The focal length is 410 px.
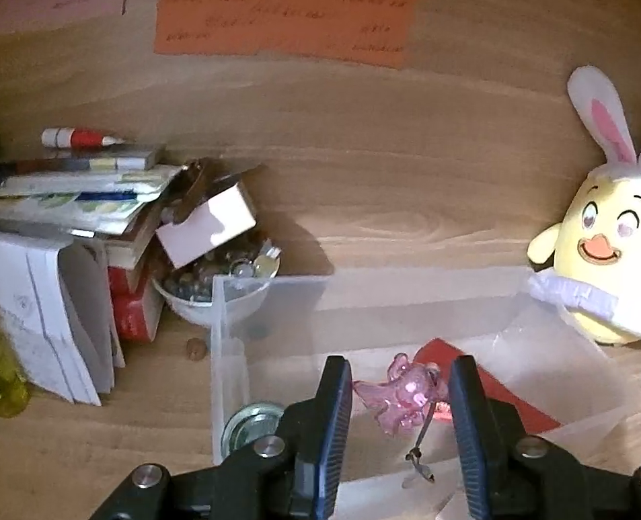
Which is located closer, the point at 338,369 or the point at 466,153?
the point at 338,369

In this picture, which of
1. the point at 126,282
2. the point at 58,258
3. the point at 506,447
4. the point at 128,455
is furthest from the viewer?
the point at 126,282

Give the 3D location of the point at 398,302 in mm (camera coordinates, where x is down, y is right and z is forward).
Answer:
(33, 60, 313)

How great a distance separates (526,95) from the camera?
33.0 centimetres

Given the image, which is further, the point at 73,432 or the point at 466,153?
the point at 466,153

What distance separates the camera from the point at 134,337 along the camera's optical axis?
0.996ft

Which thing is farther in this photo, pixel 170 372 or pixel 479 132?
pixel 479 132

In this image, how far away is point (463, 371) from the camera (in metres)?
0.101

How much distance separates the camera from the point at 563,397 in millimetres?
269

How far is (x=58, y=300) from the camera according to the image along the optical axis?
0.208 meters

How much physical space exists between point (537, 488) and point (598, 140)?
40.3cm

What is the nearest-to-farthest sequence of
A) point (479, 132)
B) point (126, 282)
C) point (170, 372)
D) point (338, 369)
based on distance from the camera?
point (338, 369)
point (126, 282)
point (170, 372)
point (479, 132)

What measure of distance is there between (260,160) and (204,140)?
0.053 metres

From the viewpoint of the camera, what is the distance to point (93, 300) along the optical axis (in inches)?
9.83

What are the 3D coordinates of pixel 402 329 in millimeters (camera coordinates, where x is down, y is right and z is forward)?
(57, 66, 330)

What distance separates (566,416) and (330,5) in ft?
1.230

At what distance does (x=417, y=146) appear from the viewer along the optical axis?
35.5 centimetres

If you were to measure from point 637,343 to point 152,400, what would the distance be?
0.473m

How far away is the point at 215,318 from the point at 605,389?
0.869 ft

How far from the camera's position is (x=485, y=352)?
0.333 metres

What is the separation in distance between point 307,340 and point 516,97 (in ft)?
0.942

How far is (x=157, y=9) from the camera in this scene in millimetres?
268

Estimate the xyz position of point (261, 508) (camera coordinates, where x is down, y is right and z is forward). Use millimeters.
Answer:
(44, -12, 64)
